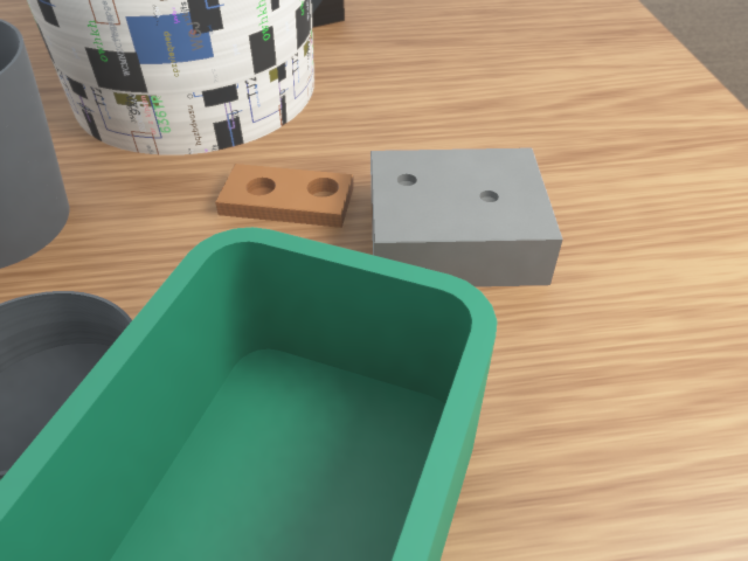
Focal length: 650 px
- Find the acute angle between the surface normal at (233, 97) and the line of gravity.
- 88°
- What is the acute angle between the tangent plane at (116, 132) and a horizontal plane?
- 88°
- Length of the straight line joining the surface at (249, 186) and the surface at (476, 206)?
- 12.2 centimeters
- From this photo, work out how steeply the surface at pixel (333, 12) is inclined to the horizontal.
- 90°
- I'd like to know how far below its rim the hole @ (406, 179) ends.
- 0.4 centimeters
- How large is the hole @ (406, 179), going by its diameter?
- 0.9 centimeters
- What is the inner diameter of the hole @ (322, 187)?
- 1.7 centimeters
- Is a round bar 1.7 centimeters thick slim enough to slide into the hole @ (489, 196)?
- nope
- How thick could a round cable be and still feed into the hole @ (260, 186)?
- 1.5 centimeters
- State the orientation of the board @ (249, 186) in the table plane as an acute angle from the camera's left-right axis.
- 9°
